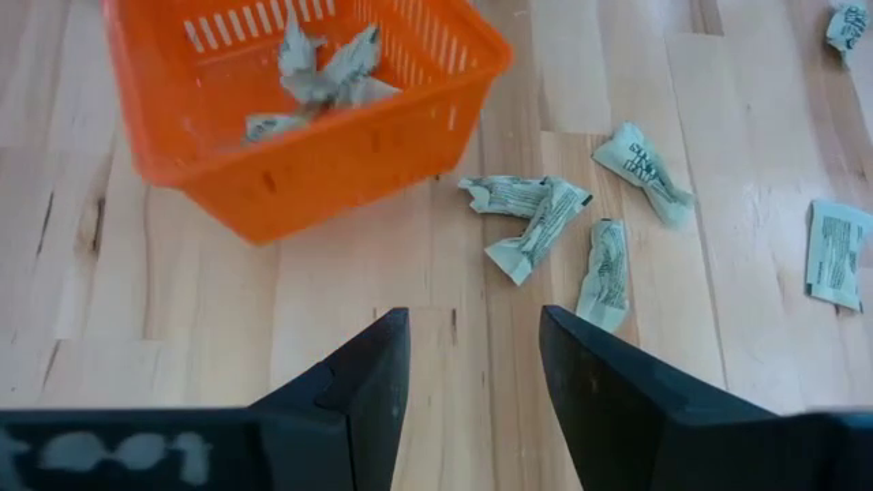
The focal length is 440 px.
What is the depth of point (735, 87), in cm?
27.4
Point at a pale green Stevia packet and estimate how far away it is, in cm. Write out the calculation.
Position in the image: (516, 253)
Endpoints: (501, 270), (572, 185)
Size in pixels = sqrt((572 - 501)^2 + (270 - 185)^2) = 111 px
Real size: about 5.4 cm
Depth = focal length * real size / size in pixels = 440 * 5.4 / 111 = 21.4 cm
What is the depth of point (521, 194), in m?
0.221
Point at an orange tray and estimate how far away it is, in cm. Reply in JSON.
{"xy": [195, 47], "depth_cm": 21.7}
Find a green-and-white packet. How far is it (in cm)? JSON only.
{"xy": [840, 227], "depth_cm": 25.4}
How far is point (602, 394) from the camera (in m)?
0.075
